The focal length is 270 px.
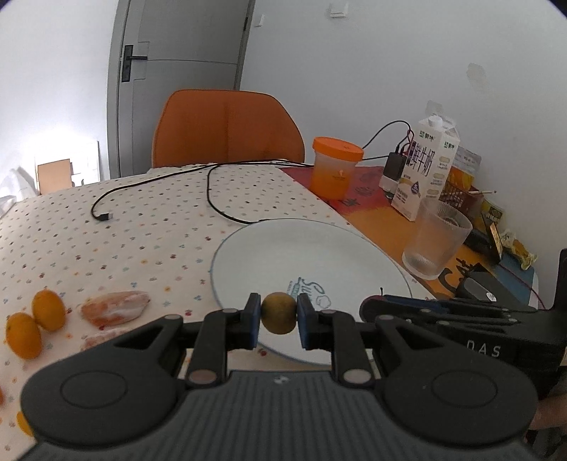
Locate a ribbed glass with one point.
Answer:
(438, 241)

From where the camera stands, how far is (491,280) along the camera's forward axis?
1.119ft

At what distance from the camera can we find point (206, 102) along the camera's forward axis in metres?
0.68

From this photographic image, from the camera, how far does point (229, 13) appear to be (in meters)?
1.22

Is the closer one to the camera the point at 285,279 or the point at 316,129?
the point at 285,279

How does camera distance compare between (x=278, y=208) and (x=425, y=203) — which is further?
(x=278, y=208)

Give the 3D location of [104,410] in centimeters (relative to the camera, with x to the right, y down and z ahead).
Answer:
(-3.9, 3.9, 3.9)

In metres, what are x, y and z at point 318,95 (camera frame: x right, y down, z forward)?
(0.172, -0.642, 1.073)

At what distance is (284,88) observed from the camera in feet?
4.08

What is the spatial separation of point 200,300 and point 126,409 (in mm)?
215

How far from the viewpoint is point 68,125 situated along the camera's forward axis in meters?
1.07

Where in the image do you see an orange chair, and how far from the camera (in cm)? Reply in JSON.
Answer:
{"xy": [227, 128], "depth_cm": 74.9}

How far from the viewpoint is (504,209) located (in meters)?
0.55

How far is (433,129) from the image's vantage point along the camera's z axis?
41.5 centimetres

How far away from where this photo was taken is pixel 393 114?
0.81m

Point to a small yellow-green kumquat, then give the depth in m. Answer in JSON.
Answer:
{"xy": [279, 313], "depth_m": 0.132}

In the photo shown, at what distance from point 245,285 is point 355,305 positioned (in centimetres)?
12.0

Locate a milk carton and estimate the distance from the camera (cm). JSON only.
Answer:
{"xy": [427, 170], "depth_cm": 44.4}

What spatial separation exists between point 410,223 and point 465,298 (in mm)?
232

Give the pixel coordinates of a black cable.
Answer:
(153, 179)

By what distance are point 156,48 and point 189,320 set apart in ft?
5.37

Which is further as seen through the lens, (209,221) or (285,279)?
(209,221)

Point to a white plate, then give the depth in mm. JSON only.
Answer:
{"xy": [305, 248], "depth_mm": 326}
